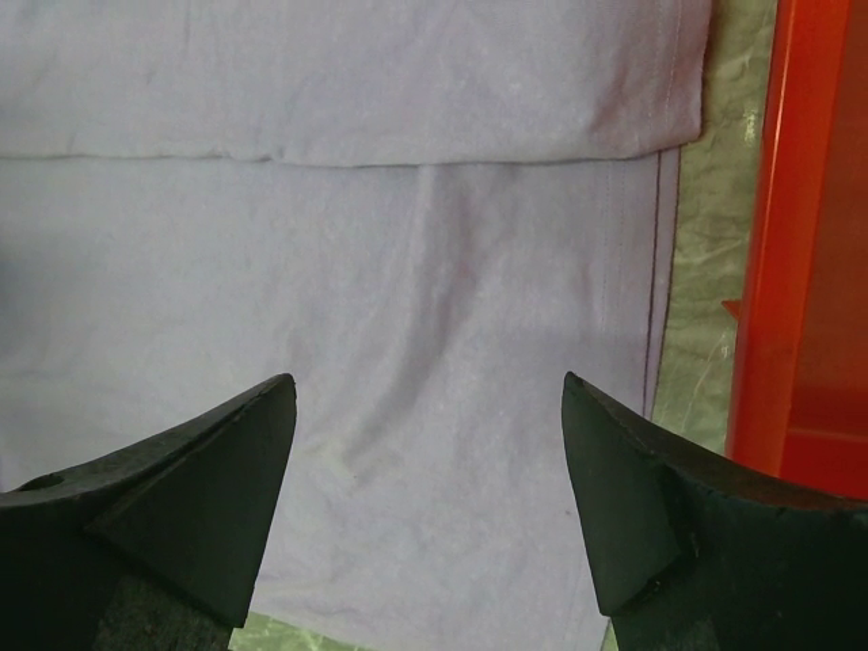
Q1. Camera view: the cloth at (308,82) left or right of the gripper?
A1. left

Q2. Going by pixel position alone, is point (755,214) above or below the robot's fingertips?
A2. above

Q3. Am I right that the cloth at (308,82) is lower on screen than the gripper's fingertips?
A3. no

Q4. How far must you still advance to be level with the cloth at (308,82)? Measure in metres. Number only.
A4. 0.164

